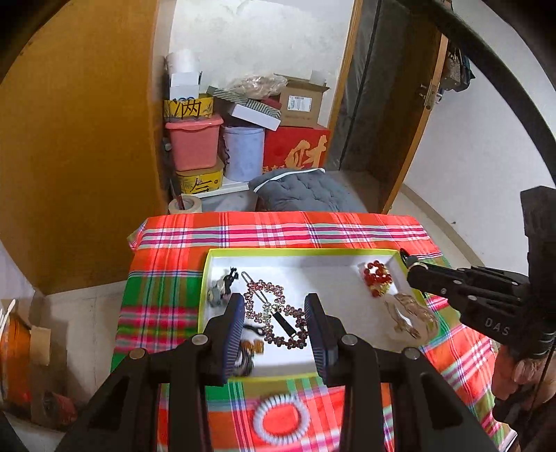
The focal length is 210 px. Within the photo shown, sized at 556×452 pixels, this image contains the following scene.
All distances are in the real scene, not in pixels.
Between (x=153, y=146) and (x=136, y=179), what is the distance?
0.107 m

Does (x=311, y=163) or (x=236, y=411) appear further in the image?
(x=311, y=163)

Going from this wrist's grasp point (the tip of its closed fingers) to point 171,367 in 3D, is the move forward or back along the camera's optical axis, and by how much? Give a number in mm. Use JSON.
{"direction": "back", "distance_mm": 72}

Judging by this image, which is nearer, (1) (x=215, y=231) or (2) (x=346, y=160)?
(1) (x=215, y=231)

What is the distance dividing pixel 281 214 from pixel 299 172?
66.0 cm

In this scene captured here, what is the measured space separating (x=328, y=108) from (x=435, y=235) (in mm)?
1266

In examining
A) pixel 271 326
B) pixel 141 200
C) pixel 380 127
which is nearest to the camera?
pixel 271 326

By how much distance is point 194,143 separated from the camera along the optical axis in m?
0.702

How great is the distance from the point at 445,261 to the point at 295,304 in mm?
358

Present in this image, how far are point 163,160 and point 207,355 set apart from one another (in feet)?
2.372

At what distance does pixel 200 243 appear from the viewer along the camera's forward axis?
297 millimetres

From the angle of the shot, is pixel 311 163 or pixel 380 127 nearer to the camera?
pixel 311 163

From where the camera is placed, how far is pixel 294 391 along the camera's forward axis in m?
0.175

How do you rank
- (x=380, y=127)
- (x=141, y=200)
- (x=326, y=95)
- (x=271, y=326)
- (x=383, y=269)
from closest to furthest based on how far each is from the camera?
(x=271, y=326)
(x=383, y=269)
(x=141, y=200)
(x=326, y=95)
(x=380, y=127)

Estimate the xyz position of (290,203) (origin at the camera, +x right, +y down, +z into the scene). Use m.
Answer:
(0.054, -0.146, 0.774)

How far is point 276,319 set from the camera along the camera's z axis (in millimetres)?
229

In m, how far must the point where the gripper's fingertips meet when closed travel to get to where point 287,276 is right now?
0.146

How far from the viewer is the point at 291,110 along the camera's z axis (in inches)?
34.99

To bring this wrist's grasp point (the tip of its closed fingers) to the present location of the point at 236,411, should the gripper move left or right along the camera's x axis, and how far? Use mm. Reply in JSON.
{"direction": "left", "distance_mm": 36}

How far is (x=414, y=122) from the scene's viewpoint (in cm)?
85.9

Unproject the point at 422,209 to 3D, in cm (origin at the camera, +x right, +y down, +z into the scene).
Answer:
(133.9, -30.7, 160.5)

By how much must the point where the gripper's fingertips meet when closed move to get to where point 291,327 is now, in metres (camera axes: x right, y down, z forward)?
(0.017, 0.059, 0.093)

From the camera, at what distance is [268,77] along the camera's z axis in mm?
694

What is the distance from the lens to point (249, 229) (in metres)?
0.332

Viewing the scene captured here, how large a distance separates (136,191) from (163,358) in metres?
0.615

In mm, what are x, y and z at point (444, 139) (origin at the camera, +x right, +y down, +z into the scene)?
(1401, -857, 1195)

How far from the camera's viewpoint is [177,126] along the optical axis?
0.633 meters
